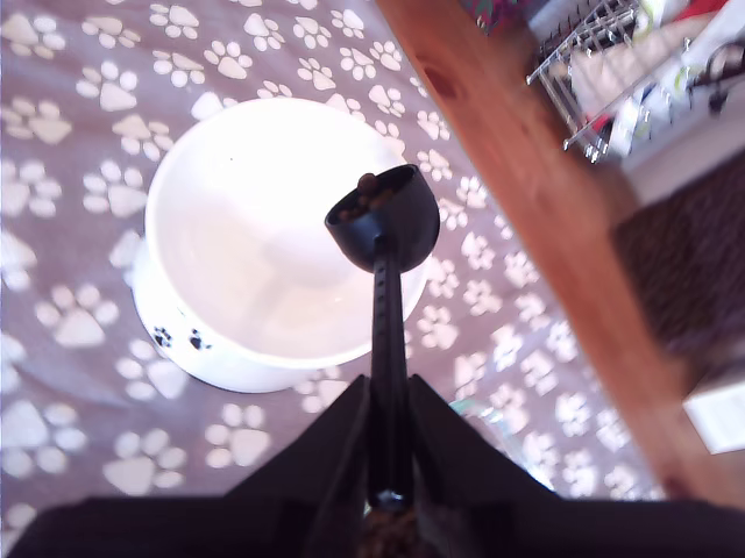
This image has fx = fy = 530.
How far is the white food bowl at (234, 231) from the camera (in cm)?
26.0
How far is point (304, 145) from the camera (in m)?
0.263
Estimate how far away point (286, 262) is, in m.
0.269
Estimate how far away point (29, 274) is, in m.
0.238
